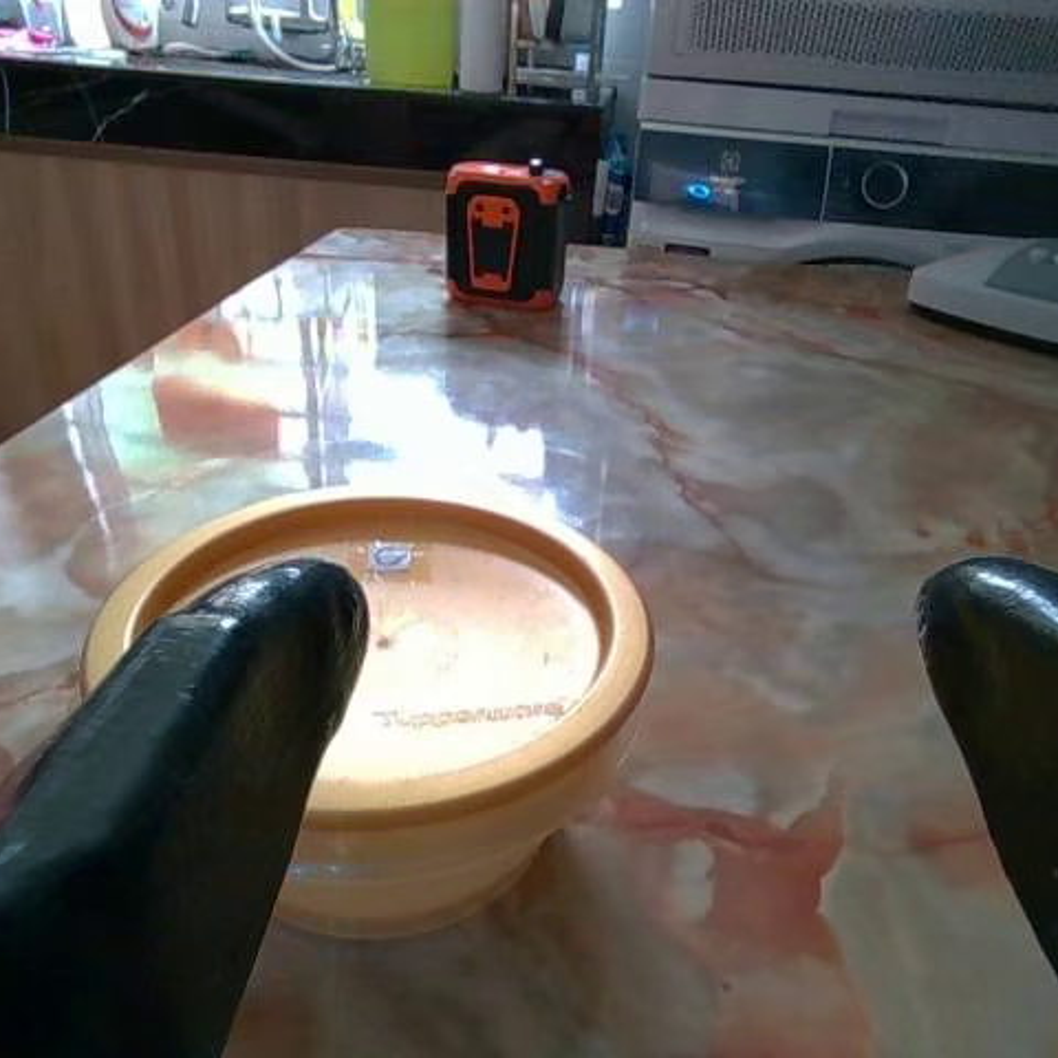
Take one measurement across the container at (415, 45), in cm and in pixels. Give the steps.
Physical size ≈ 11.5 cm
Opposite edges: (366, 45), (455, 45)
Size in the image = 455 − 366 = 89 px
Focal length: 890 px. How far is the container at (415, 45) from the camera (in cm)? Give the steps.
Depth = focal length × physical size ÷ size in the image = 890 × 11.5 ÷ 89 = 115.0 cm
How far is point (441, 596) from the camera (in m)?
0.226
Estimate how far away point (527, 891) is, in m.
0.211
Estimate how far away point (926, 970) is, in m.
0.199
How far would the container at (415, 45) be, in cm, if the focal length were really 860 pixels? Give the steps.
Depth = focal length × physical size ÷ size in the image = 860 × 11.5 ÷ 89 = 111.1 cm
